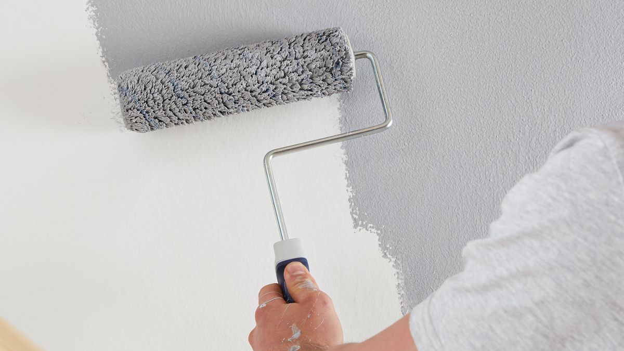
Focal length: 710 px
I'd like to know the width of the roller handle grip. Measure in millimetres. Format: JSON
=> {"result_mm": 34}
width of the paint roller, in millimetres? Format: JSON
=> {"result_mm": 284}
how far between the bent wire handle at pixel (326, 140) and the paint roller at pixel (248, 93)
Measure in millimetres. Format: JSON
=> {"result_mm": 99}
